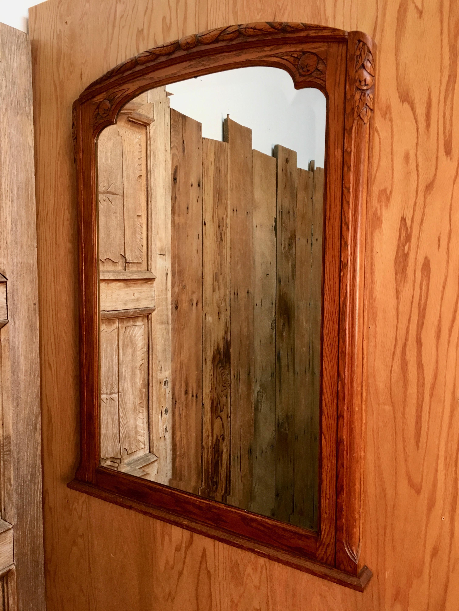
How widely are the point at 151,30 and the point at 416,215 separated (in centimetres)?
77

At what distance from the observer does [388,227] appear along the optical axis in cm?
89

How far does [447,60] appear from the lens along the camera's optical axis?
821 mm

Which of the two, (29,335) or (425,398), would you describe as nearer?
(425,398)

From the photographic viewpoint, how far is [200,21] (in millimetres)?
1089

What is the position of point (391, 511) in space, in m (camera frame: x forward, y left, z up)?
(0.91, -0.30, -0.38)

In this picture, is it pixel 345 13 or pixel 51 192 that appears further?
pixel 51 192

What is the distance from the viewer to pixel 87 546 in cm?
135

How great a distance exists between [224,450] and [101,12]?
3.67ft

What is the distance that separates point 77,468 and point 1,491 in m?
0.21

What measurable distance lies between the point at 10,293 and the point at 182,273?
518 millimetres

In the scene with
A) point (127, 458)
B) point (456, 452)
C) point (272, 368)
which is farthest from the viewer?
point (127, 458)

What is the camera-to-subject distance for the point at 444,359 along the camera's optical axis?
2.80 ft

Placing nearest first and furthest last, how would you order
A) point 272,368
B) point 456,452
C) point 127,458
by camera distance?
point 456,452 → point 272,368 → point 127,458

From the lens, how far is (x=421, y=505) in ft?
2.90

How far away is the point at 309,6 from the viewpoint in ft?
3.10

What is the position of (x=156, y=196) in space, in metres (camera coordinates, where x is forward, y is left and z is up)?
(1.18, 0.17, 0.26)

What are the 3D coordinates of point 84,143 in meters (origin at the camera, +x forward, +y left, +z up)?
(1.25, 0.37, 0.41)

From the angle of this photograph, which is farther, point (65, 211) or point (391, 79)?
point (65, 211)

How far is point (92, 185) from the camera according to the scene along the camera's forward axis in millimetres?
1248

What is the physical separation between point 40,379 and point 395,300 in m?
1.03

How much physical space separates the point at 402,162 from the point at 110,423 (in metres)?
0.93

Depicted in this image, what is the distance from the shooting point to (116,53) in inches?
48.3
